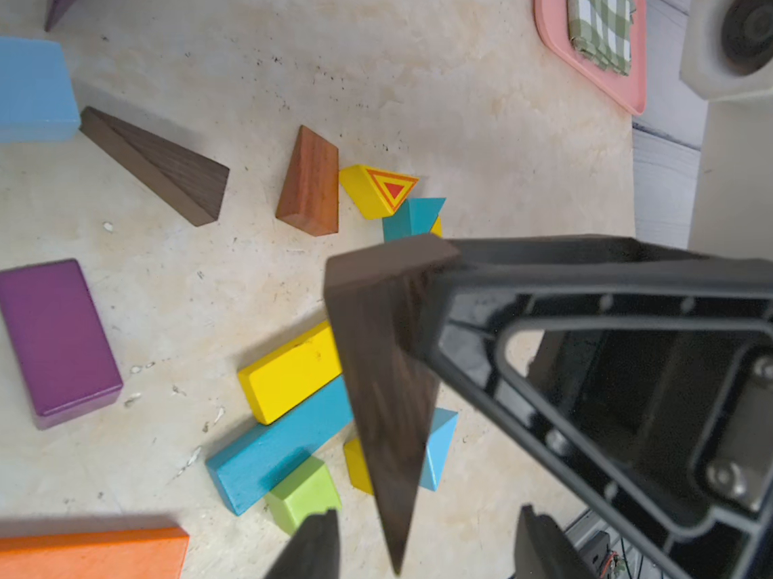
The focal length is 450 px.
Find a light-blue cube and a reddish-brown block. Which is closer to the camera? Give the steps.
Light-blue cube: pixel (14, 74), depth ≈ 16.7 cm
Reddish-brown block: pixel (307, 202), depth ≈ 26.4 cm
Depths: 16.7 < 26.4
Closer: light-blue cube
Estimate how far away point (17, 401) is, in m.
0.187
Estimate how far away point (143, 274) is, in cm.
22.1
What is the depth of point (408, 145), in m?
0.354
